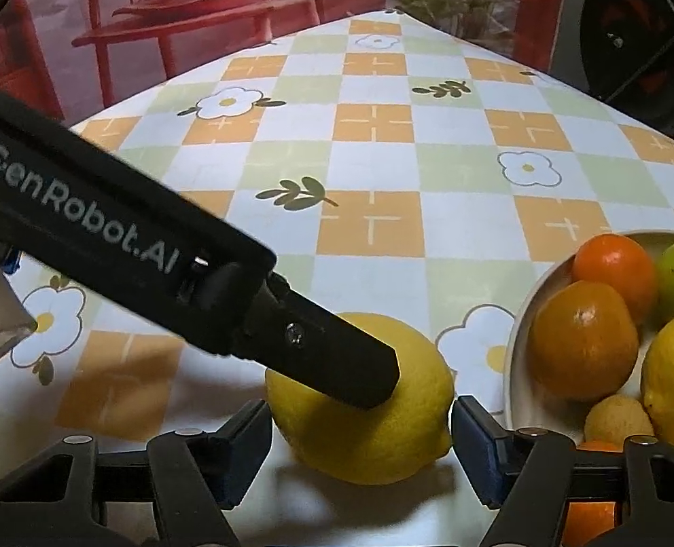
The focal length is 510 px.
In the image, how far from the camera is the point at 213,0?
0.79 m

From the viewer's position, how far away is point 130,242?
70mm

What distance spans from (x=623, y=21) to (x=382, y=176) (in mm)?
1098

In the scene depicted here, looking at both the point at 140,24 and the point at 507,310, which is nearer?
the point at 507,310

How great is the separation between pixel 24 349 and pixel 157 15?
763mm

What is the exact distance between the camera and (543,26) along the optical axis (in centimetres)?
92.4

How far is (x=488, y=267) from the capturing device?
0.24 meters

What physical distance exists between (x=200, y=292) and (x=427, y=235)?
0.20m

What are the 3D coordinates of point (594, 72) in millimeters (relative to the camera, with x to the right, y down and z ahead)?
(678, -546, 1155)

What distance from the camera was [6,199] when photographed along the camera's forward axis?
0.06 metres

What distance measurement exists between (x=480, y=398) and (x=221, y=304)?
0.15 metres

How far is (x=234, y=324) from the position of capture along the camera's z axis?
0.08 metres

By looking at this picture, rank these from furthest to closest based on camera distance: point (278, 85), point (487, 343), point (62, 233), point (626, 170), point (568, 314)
point (278, 85) → point (626, 170) → point (487, 343) → point (568, 314) → point (62, 233)

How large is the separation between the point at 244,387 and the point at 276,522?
0.198 feet

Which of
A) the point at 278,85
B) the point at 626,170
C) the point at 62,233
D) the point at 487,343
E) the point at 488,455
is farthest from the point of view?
the point at 278,85

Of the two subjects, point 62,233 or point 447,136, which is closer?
point 62,233

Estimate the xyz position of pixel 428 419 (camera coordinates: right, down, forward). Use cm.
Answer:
(2.5, 4.0, 13.4)

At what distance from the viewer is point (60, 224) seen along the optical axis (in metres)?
0.07

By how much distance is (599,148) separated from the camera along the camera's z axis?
0.32 meters

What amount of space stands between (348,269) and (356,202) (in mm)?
54

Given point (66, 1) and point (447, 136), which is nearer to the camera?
point (447, 136)

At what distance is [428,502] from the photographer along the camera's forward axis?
167mm

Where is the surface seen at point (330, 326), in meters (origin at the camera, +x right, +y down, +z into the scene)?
(-0.002, 0.012, 0.119)
